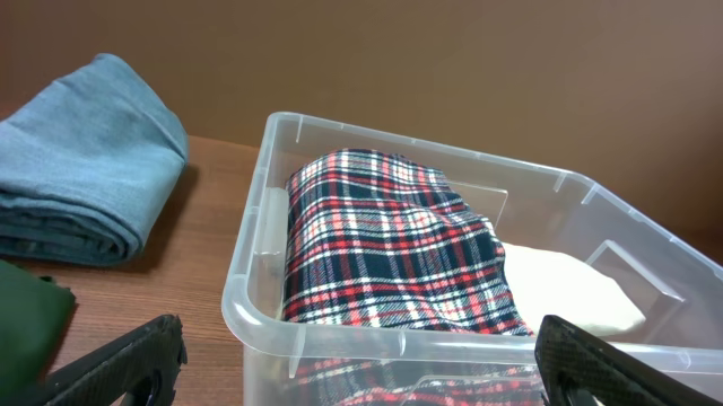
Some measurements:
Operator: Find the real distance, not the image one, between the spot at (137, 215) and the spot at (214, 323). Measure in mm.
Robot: About 112 millimeters
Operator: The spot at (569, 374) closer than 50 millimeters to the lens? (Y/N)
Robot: N
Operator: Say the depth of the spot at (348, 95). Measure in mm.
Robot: About 568 millimeters
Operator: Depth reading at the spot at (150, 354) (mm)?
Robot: About 82 millimeters
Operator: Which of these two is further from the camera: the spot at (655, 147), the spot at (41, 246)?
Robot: The spot at (655, 147)
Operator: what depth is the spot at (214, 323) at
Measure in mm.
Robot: About 289 millimeters
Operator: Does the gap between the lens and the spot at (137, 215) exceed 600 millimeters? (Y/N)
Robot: N
